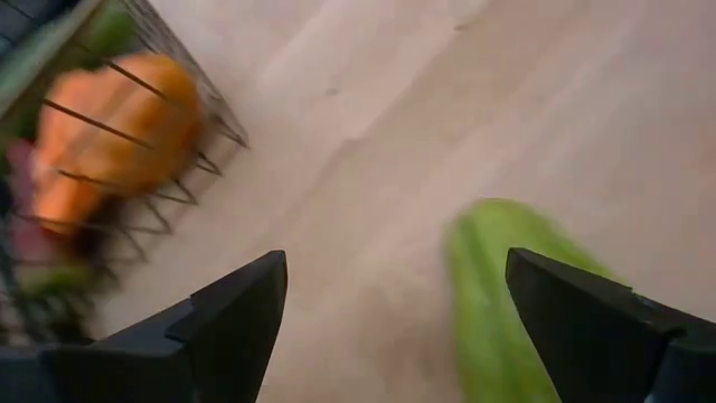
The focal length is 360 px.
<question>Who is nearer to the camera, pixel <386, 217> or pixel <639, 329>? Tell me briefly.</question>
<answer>Pixel <639, 329> is in front.</answer>
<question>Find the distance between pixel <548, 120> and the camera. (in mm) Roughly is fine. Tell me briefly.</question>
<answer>That's 186 millimetres.</answer>
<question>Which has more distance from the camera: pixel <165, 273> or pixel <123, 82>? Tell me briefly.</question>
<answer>pixel <165, 273></answer>
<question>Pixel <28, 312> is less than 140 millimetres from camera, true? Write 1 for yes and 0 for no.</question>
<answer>0</answer>
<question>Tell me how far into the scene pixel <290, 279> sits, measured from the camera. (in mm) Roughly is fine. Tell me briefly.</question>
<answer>About 203 millimetres from the camera.</answer>
